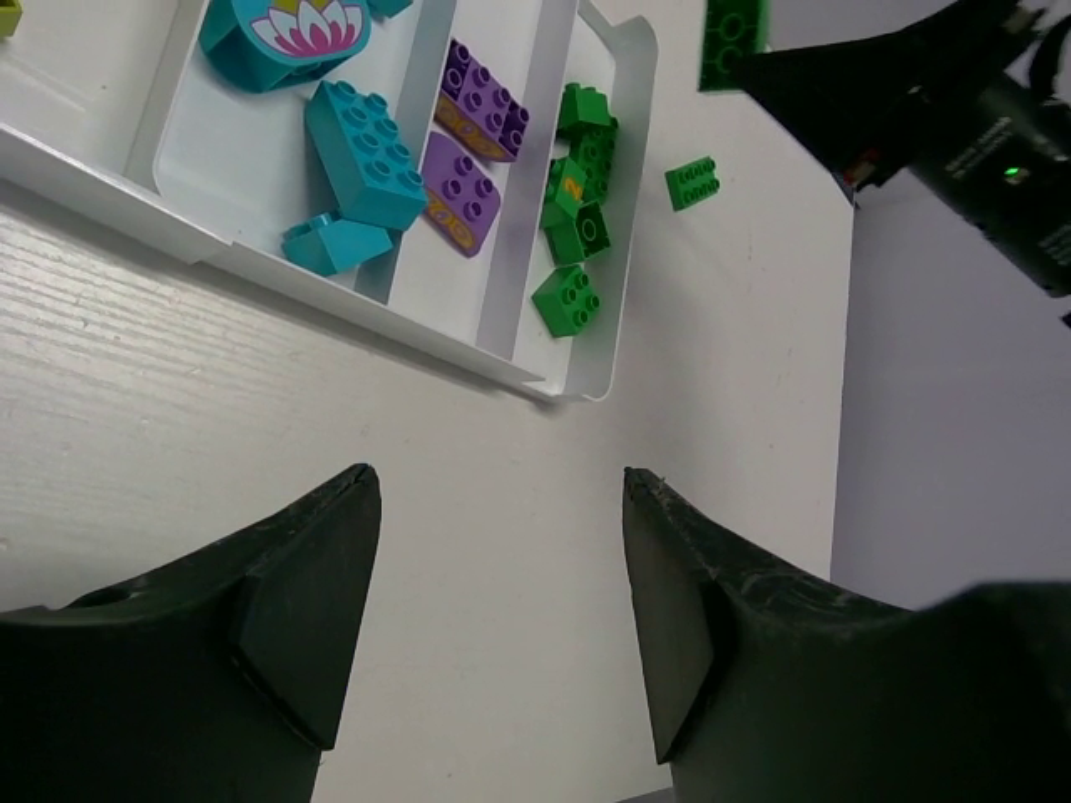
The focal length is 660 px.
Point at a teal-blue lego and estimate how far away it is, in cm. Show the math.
Position in the image: (374, 176)
Edge pixels: (337, 82), (394, 230)
Size in pixels = sqrt((394 - 337)^2 + (230 - 82)^2) = 159 px
Physical size ≈ 6.6 cm
Depth = focal length * physical size / size in pixels = 660 * 6.6 / 159 = 27.4 cm
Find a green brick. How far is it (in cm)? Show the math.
Position in the image: (566, 301)
Edge pixels: (552, 274), (583, 329)
Size in pixels = sqrt((583 - 552)^2 + (329 - 274)^2) = 63 px
Physical size ≈ 3.9 cm
Depth = focal length * physical size / size in pixels = 660 * 3.9 / 63 = 40.9 cm
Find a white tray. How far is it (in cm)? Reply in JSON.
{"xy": [121, 126], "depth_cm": 24.0}
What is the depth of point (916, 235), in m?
0.854
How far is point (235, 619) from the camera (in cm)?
7.6
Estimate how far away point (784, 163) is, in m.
0.683
